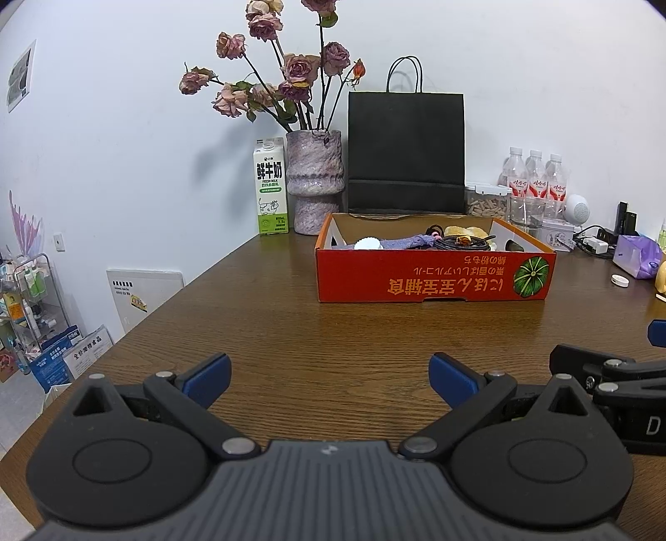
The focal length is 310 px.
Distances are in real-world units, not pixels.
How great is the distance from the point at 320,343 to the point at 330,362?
0.111 ft

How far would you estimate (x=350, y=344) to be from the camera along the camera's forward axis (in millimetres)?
315

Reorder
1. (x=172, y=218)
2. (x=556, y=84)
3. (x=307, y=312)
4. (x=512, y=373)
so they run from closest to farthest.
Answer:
(x=512, y=373) < (x=307, y=312) < (x=556, y=84) < (x=172, y=218)

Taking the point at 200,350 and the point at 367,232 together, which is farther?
the point at 367,232

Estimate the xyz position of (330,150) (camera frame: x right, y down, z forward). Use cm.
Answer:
(0.1, -28.3, 64.9)

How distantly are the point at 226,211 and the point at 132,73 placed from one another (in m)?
0.66

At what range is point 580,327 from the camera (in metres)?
0.30

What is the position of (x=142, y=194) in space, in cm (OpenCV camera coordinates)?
(-65.0, -28.9, 90.5)

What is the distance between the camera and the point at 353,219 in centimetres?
58.1

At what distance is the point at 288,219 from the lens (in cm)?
75.5

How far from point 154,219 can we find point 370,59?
2.752 ft

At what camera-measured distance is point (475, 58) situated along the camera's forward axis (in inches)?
22.77

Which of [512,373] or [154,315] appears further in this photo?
[154,315]

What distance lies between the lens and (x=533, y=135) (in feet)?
2.04

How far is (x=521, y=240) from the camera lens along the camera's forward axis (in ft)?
1.46

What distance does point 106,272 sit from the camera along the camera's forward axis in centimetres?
107.2

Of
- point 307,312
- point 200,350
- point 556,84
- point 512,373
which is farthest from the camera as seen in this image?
point 556,84

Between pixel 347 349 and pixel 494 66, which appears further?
pixel 494 66

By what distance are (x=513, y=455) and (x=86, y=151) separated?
4.671ft

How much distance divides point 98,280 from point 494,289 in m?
1.44

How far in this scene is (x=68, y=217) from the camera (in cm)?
101.7

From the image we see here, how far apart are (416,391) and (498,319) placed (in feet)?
0.56

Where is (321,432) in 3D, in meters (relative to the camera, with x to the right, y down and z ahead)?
(-0.007, 0.113, 0.209)
